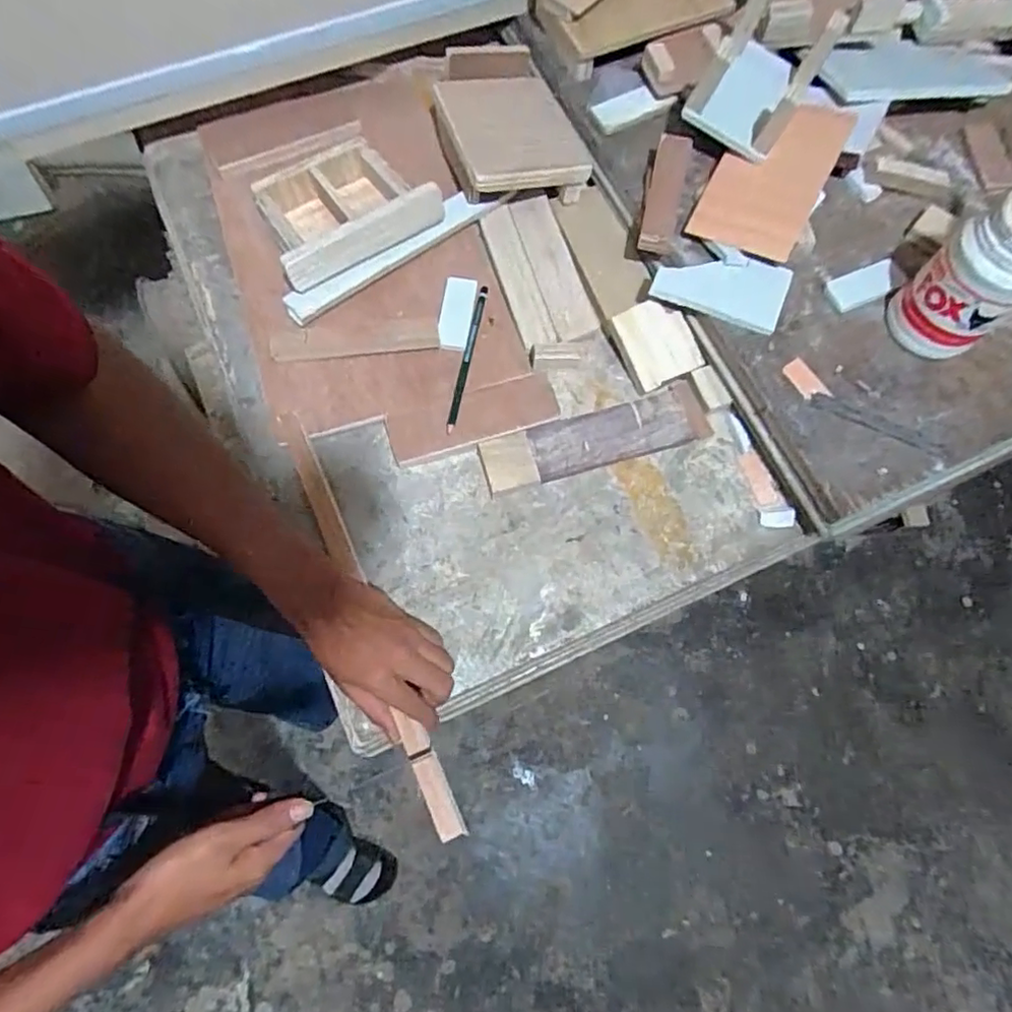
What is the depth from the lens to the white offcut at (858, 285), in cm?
57.0
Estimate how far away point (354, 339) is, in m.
0.581
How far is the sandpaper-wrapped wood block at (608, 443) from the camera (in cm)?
57.2
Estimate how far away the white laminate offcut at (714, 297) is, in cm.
56.9
